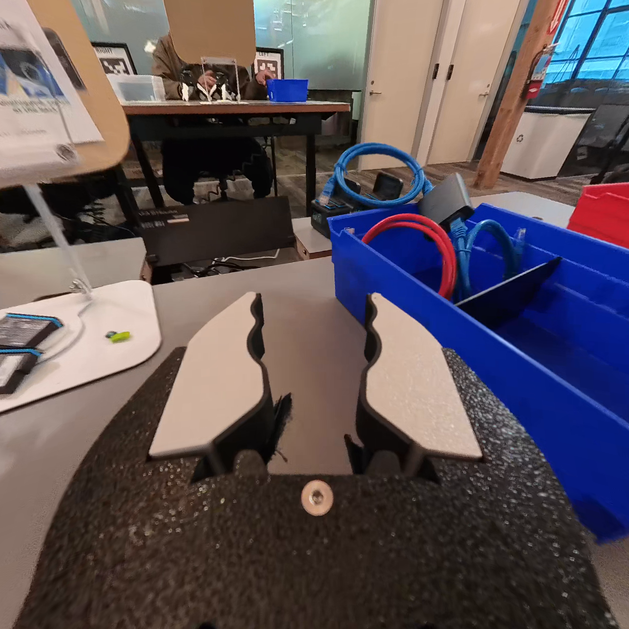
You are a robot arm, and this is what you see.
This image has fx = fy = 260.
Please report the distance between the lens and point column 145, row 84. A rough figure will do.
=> Approximately 1.3 meters
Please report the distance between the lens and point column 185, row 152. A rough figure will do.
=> Approximately 1.6 meters
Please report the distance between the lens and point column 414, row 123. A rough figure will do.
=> Approximately 3.9 meters
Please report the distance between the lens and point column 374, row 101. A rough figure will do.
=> Approximately 3.5 meters
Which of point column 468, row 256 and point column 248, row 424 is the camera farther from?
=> Point column 468, row 256
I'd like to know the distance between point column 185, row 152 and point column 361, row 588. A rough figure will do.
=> Approximately 2.0 meters
